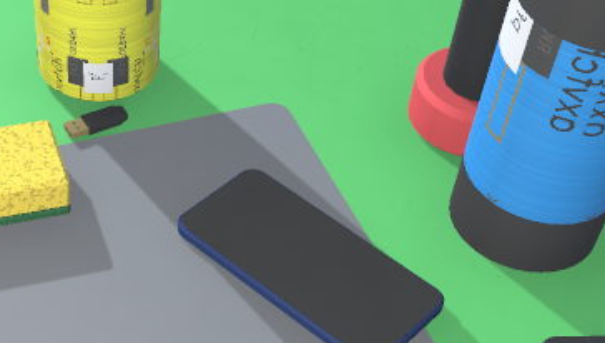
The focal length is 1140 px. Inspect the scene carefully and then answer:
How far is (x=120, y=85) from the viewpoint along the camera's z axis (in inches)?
28.43

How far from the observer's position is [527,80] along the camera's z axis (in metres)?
0.593

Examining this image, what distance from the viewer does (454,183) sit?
2.280ft

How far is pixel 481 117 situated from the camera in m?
0.640

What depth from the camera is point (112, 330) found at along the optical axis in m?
0.598

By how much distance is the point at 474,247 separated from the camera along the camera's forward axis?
2.213 feet

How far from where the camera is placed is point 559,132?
1.964 ft

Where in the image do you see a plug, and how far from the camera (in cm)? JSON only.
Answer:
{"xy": [95, 122], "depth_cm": 70.6}
